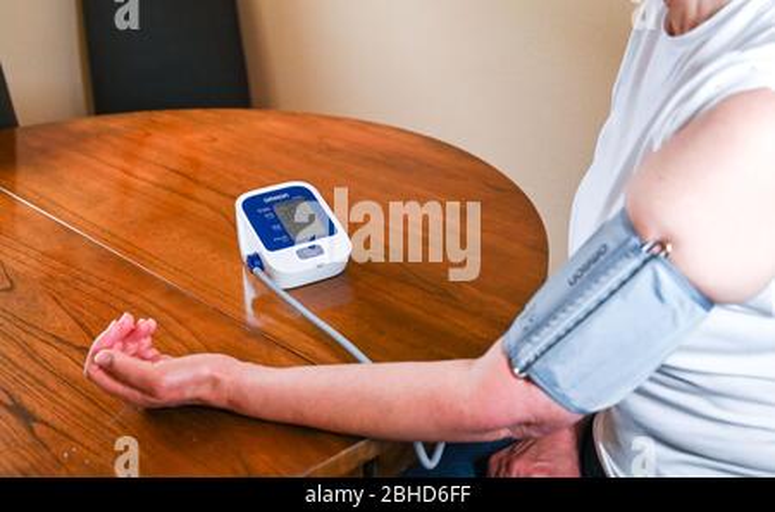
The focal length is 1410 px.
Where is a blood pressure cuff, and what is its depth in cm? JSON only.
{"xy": [605, 321], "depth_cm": 103.9}
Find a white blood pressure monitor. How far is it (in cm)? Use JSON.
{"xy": [291, 233], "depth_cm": 133.7}
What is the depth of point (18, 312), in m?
1.275
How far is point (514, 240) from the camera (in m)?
1.427
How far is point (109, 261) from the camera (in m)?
1.365
